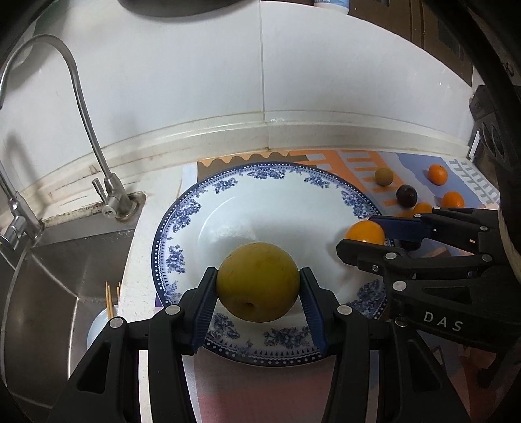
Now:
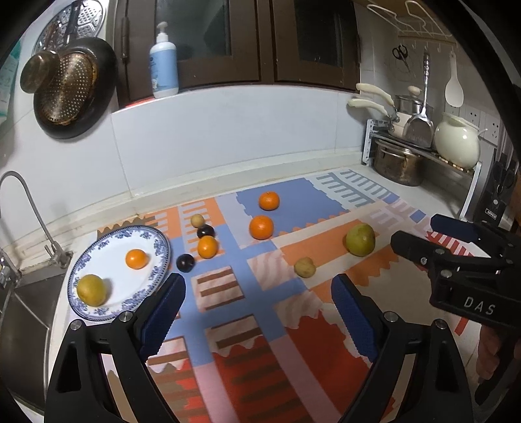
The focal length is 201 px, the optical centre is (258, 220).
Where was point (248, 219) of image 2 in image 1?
[427, 189]
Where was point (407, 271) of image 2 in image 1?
out of view
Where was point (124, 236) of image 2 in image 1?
[269, 176]
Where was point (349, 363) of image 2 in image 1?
out of view
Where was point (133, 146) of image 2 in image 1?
[288, 53]
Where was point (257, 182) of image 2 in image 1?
[404, 147]
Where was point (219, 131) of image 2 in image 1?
[388, 78]
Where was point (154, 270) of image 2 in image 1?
hidden
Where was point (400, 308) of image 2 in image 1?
out of view
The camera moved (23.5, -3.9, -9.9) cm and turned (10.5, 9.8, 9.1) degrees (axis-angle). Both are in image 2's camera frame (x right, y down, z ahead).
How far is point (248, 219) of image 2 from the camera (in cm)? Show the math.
Match in image 1: (427, 189)
Lens distortion: too large to triangulate
Estimated depth ≈ 37.8 cm
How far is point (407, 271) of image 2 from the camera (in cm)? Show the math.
Match in image 1: out of view, so can't triangulate
Estimated depth ≈ 24.4 cm
